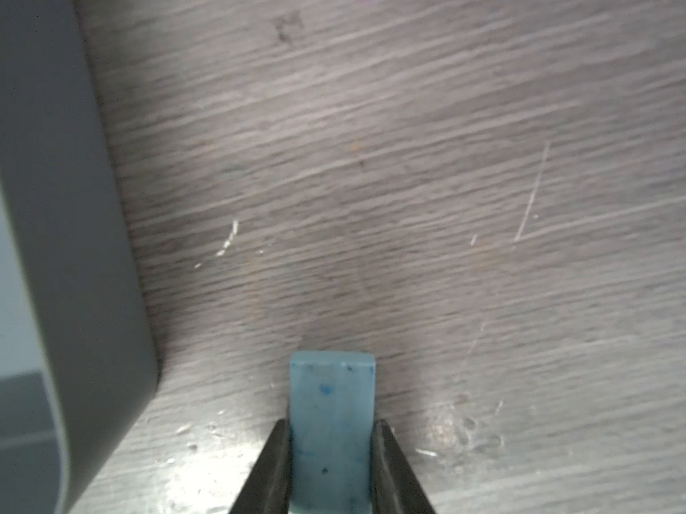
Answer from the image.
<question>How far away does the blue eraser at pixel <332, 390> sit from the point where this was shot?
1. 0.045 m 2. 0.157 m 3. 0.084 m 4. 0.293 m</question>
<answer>3</answer>
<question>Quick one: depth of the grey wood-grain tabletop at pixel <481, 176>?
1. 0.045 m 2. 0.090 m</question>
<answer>2</answer>
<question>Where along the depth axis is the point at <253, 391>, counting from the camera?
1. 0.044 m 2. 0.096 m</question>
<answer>2</answer>
